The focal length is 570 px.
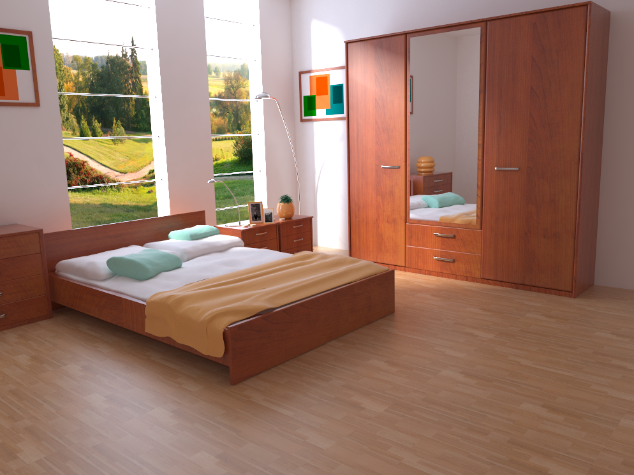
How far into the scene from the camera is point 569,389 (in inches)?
103

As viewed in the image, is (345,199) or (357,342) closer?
(357,342)

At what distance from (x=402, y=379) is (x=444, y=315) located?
3.42 ft

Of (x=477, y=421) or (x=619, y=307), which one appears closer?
(x=477, y=421)

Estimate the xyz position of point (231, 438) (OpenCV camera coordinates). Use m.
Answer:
(-0.34, 0.80, 2.26)

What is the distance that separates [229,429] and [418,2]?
4.05 m

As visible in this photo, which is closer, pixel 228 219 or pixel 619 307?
pixel 619 307

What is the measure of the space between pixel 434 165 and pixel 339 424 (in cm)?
273

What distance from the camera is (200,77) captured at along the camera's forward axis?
511 cm

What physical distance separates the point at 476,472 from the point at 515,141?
108 inches

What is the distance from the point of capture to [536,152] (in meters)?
4.02

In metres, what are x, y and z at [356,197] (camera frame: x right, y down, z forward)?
(0.36, -0.36, 5.12)

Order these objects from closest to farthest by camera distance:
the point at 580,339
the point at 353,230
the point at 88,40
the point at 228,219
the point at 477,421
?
the point at 477,421 < the point at 580,339 < the point at 353,230 < the point at 88,40 < the point at 228,219

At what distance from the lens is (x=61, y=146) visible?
166 inches

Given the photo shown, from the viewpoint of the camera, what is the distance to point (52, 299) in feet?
12.9

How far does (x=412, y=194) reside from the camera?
4.74m

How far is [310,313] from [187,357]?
0.72m

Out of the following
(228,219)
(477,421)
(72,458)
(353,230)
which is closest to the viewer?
(72,458)

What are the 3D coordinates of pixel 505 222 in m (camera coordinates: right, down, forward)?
(1.42, -0.12, 4.25)

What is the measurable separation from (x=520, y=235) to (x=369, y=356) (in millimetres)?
1786

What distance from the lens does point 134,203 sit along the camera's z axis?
6.94m

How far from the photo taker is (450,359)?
9.81ft

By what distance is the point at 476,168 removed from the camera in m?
4.33
